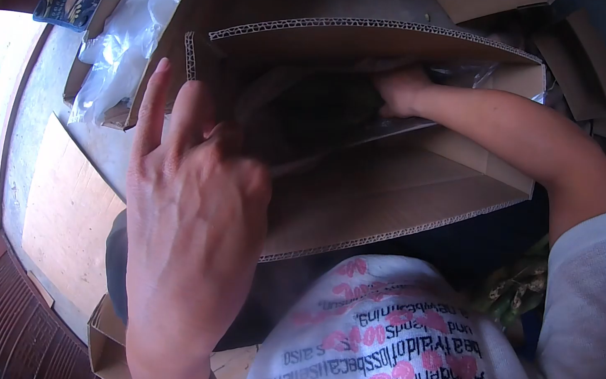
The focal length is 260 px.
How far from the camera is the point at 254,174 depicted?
119 mm

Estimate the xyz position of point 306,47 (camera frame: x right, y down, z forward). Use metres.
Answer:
(0.000, -0.152, 0.244)

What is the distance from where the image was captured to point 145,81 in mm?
303

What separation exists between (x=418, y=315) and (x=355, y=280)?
0.129 meters

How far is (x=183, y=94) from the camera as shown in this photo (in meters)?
0.115

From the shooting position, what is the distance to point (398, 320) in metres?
0.186

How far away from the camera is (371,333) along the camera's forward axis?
0.637 feet

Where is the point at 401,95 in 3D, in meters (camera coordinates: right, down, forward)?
(0.125, -0.124, 0.301)

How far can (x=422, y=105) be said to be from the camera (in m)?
0.268

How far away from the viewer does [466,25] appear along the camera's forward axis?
53.2cm

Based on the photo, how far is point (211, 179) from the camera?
10.8 centimetres

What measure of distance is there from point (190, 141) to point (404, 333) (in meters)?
0.201

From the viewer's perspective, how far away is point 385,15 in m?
0.523

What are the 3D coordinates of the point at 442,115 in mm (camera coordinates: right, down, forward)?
(151, -83, 242)
